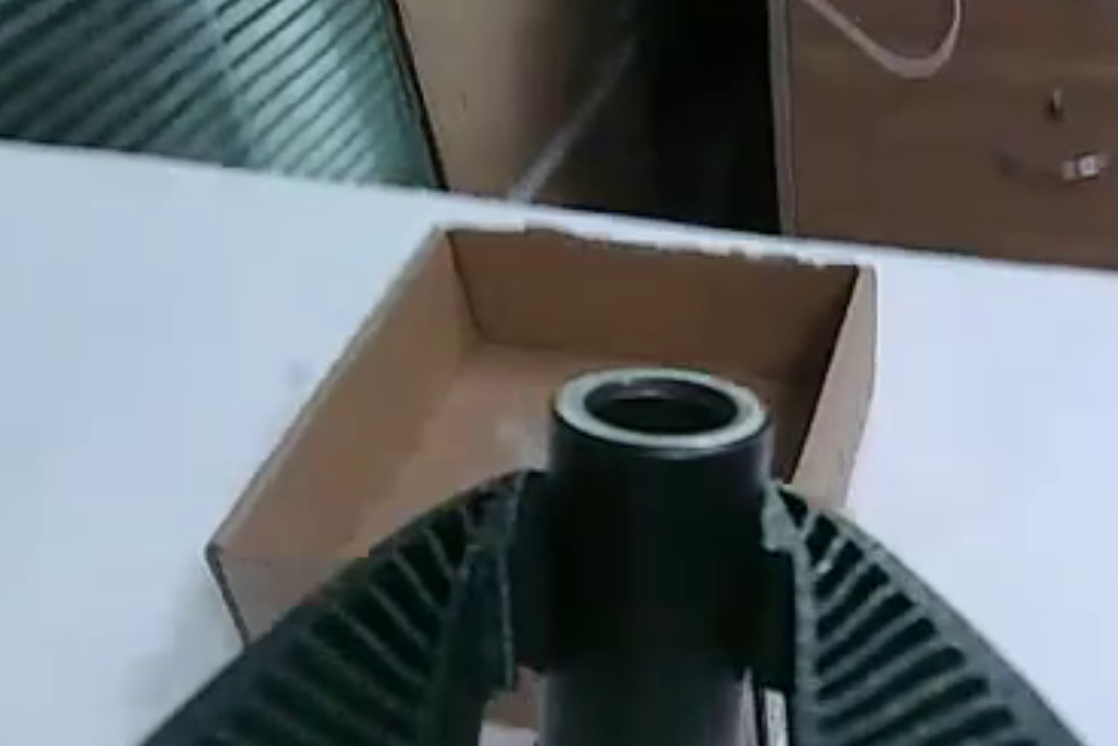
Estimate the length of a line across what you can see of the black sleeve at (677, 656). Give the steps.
True span ~ 2.1 cm
Edge pixels: (547, 649), (760, 662)
Apparent span = sqrt((760 - 547)**2 + (662 - 649)**2) = 213 px
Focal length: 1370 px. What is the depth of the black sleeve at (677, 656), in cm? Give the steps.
Distance = focal length * true span / apparent span = 1370 * 2.1 / 213 = 13.5 cm
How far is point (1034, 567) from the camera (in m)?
0.400
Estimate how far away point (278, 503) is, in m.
0.391
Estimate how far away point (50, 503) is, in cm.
45.2
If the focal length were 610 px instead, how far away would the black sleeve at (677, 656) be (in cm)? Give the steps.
Distance = focal length * true span / apparent span = 610 * 2.1 / 213 = 6.0 cm
